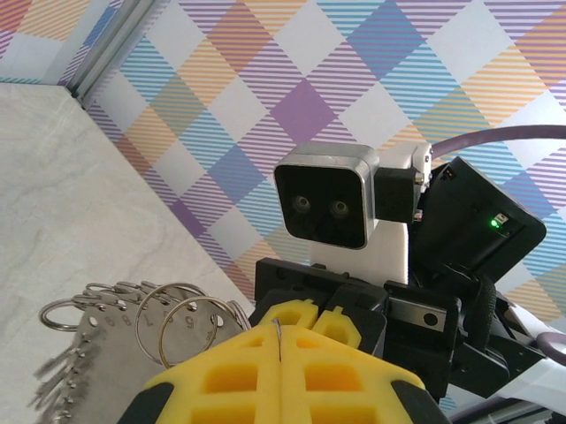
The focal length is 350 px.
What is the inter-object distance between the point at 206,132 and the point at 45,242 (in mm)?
348

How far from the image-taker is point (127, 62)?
672mm

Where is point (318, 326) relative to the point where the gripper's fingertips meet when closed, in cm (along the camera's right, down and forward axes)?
(1.5, 0.9, 4.3)

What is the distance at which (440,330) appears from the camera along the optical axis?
15.3 cm

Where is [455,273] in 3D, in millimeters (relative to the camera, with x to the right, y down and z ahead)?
(108, 37, 210)

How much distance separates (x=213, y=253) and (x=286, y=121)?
0.318 meters

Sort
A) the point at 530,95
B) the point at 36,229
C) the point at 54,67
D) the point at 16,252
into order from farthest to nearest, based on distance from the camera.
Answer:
the point at 54,67 > the point at 530,95 > the point at 36,229 > the point at 16,252

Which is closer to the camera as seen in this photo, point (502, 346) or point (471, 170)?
point (471, 170)

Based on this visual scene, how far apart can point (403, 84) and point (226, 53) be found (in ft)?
1.029

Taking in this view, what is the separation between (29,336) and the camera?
1.164 feet

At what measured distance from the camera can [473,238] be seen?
0.202 meters

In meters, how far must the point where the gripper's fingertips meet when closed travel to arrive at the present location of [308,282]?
0.079

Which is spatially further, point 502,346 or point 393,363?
point 502,346

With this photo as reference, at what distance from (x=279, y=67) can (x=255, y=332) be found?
598 millimetres

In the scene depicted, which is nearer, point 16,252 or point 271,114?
point 16,252

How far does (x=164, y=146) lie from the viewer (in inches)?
27.84

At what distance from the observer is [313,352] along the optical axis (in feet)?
0.244

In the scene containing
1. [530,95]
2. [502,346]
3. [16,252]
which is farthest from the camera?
[530,95]

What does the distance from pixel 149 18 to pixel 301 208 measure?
2.108ft

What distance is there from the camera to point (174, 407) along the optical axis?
5.7cm

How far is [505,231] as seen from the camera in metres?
0.198

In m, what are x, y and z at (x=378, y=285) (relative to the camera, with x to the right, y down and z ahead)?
(0.045, 0.033, 0.156)

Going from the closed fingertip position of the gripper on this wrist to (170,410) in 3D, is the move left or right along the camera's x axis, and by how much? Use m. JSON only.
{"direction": "left", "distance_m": 0.018}

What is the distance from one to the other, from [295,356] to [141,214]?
1.877ft

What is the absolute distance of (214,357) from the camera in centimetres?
7.3

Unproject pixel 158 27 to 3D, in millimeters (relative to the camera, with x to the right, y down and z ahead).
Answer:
(-221, -344, 638)

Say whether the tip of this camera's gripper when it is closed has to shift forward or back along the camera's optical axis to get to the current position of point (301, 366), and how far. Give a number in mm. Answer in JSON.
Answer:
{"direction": "back", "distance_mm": 24}
